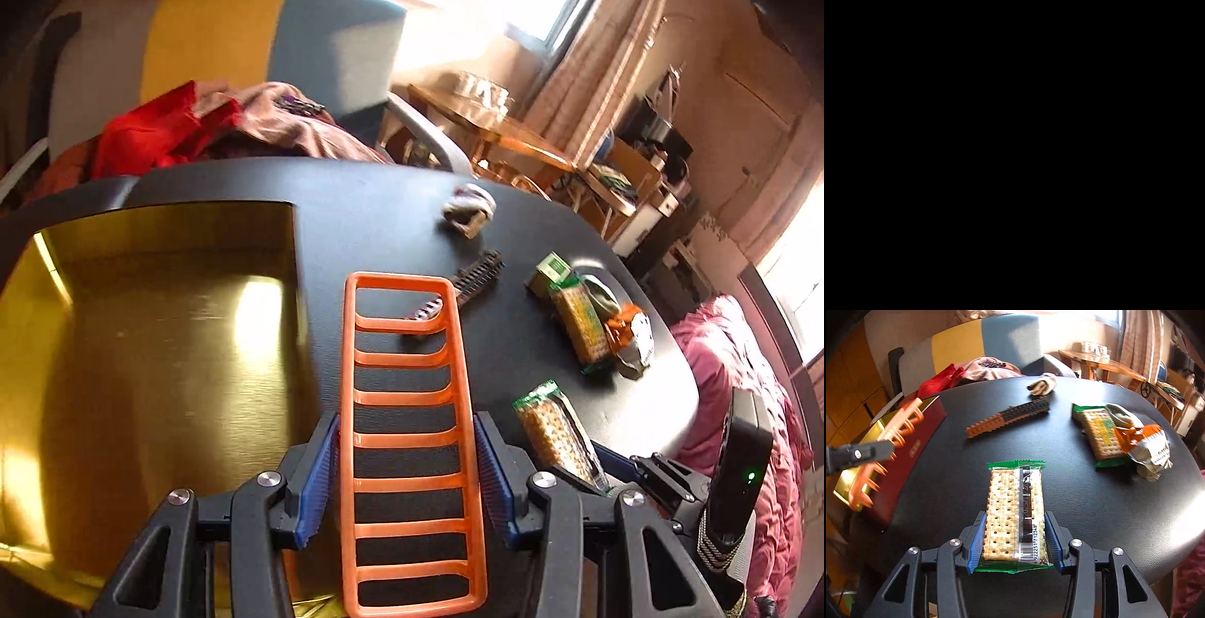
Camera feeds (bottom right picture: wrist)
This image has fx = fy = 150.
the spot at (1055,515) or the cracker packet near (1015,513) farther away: The spot at (1055,515)
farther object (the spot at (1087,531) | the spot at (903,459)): The spot at (903,459)
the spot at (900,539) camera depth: 5.3 in
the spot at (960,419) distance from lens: 10.6 in
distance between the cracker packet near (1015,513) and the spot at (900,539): 6.5 in
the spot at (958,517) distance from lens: 6.0 in
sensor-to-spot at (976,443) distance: 8.7 in
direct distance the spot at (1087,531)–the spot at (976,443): 7.7 in
